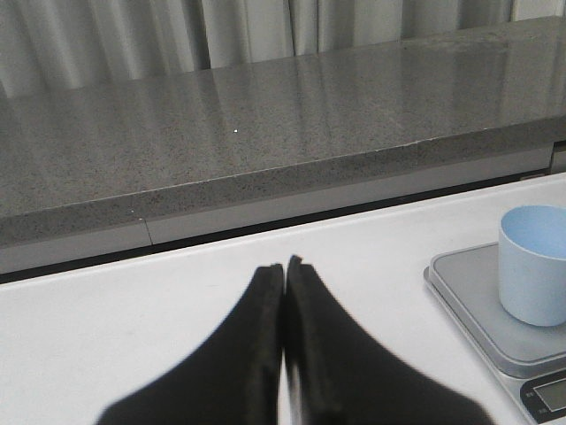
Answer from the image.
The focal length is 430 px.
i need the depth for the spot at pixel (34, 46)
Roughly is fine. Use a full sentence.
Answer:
Looking through the camera, the spot at pixel (34, 46) is about 1.00 meters away.
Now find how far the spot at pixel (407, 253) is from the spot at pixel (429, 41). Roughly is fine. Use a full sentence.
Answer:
Taking depth into account, the spot at pixel (429, 41) and the spot at pixel (407, 253) are 0.74 meters apart.
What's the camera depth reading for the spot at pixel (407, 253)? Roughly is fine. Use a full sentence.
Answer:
The scene depth at the spot at pixel (407, 253) is 0.53 meters.
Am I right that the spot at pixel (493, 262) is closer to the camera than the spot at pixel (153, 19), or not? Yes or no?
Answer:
yes
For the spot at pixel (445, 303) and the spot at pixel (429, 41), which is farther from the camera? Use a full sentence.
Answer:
Between the spot at pixel (445, 303) and the spot at pixel (429, 41), the object deeper in the scene is the spot at pixel (429, 41).
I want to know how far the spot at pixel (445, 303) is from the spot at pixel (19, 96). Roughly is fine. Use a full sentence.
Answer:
The spot at pixel (19, 96) lies at a distance from the spot at pixel (445, 303) of about 1.04 meters.
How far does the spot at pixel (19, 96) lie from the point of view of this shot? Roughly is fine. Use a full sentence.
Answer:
The distance from the camera to the spot at pixel (19, 96) is 1.02 meters.
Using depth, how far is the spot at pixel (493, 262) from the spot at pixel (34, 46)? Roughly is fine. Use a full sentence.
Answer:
Measured point to point, the spot at pixel (493, 262) and the spot at pixel (34, 46) are 1.05 meters apart.
